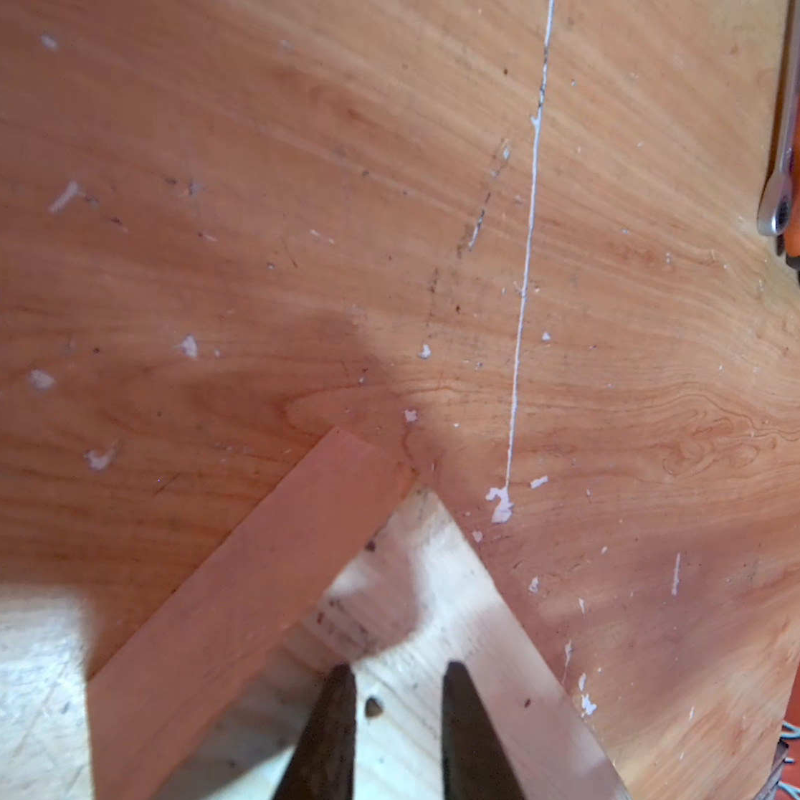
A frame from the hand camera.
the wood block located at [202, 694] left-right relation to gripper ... left
